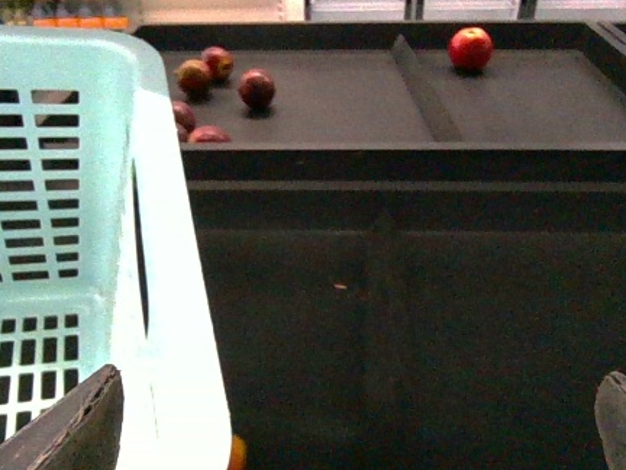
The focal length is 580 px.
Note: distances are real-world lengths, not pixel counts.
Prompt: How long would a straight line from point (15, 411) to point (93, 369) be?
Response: 2.0 inches

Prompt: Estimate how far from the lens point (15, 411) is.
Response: 13.9 inches

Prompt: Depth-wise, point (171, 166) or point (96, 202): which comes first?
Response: point (171, 166)

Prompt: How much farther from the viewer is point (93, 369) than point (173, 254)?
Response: 6.2 inches

